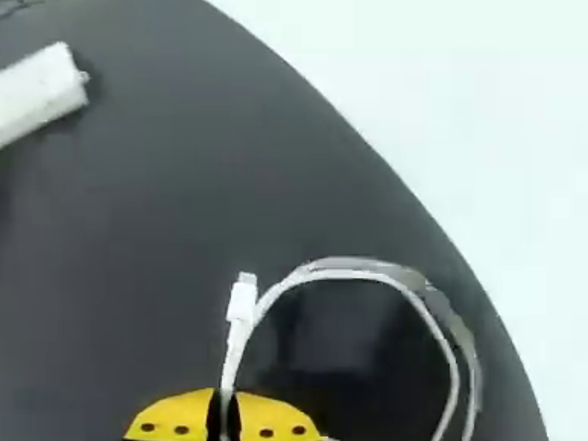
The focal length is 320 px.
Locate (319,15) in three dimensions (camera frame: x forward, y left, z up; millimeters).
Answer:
(230, -30, 170)

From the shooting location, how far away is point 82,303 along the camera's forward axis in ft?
0.480

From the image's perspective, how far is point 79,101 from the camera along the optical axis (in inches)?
8.28

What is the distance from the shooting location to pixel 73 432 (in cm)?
10.9

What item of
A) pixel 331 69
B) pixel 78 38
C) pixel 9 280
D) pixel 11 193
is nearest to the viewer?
pixel 9 280

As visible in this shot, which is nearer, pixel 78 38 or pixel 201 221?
pixel 201 221

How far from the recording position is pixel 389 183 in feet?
0.758

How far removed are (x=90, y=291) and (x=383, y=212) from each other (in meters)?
0.192

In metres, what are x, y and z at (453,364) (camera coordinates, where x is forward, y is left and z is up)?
(0.169, -0.104, -0.085)

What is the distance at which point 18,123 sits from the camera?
18.1cm

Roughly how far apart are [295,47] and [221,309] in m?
0.245

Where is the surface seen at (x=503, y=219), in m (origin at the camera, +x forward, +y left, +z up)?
(0.175, -0.136, 0.003)

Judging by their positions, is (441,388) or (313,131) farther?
(313,131)

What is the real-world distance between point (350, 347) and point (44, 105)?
0.923 ft

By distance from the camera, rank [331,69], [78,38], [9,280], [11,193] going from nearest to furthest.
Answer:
[9,280] → [11,193] → [331,69] → [78,38]

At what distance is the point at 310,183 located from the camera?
0.216 meters

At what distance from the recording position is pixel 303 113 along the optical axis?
9.96 inches

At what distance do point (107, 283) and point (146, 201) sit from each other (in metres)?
0.058

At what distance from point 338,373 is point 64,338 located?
15.1 cm

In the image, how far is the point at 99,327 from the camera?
142mm

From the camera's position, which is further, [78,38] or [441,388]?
[78,38]

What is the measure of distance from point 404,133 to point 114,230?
0.685 ft

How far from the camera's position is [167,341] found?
14.8 cm
